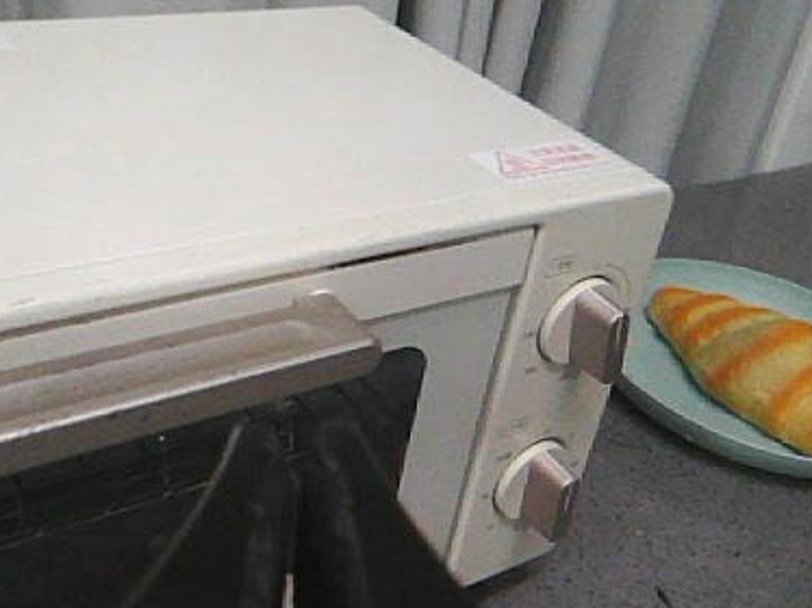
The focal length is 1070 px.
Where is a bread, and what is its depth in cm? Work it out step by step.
Position in the image: (769, 365)
Edge pixels: (737, 413), (791, 319)
Size in the image = √((791 − 737)² + (413 − 319)²) = 108 px
Actual size ≈ 6.3 cm
Distance from the camera = focal length × actual size / size in the image = 1070 × 6.3 / 108 = 62.4 cm
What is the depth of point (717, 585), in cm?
47.9
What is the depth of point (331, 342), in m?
0.283
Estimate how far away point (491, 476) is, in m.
0.399
